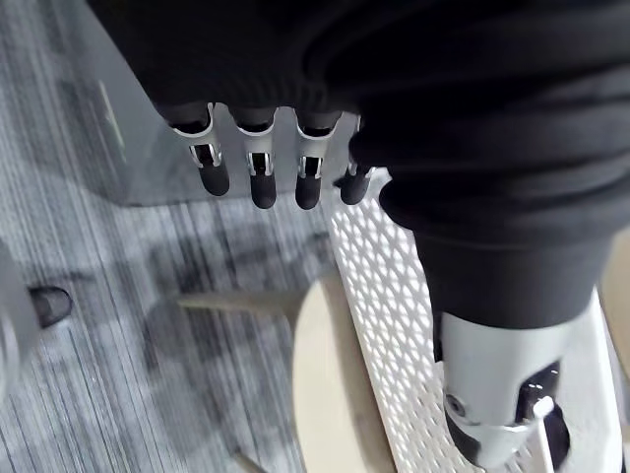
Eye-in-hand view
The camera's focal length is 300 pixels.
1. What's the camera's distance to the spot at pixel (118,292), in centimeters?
I'd say 51.9 cm.
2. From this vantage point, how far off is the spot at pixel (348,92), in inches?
Somewhere near 2.5 in.
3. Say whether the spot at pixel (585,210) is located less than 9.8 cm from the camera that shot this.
yes
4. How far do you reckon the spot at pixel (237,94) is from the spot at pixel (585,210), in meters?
It comes to 0.084 m.
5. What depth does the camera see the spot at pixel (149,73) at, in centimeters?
It's about 7.8 cm away.
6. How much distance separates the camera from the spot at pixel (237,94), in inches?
3.3 in from the camera.
